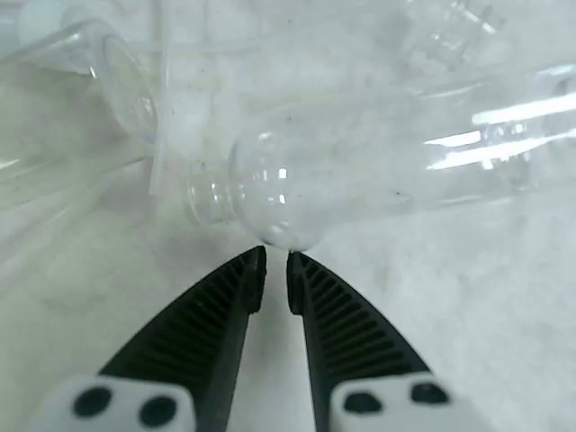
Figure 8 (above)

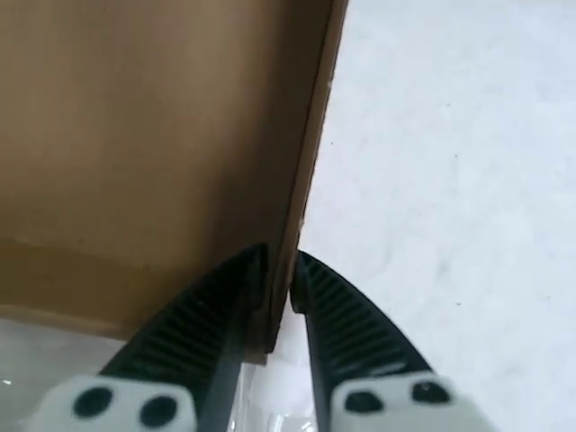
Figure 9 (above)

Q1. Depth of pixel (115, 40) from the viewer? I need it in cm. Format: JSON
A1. {"estimate_cm": 16.3}

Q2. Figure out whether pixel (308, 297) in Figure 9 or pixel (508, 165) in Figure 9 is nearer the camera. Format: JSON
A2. {"estimate": "pixel (308, 297) in Figure 9"}

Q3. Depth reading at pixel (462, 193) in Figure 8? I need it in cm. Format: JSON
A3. {"estimate_cm": 17.6}

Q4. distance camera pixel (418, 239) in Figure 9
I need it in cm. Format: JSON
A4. {"estimate_cm": 16.9}

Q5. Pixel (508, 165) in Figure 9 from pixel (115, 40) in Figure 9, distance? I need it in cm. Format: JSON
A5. {"estimate_cm": 17.2}

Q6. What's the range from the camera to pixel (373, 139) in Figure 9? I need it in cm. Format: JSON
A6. {"estimate_cm": 17.4}

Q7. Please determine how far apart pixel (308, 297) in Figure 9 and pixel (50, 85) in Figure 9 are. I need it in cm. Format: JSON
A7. {"estimate_cm": 13.5}

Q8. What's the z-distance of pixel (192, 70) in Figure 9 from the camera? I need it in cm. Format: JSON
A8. {"estimate_cm": 16.5}

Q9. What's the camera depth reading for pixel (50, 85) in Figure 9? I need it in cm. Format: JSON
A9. {"estimate_cm": 16.2}

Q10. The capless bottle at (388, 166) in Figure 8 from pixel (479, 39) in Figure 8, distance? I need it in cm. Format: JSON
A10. {"estimate_cm": 7.0}

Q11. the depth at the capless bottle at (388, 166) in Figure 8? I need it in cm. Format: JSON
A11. {"estimate_cm": 17.4}

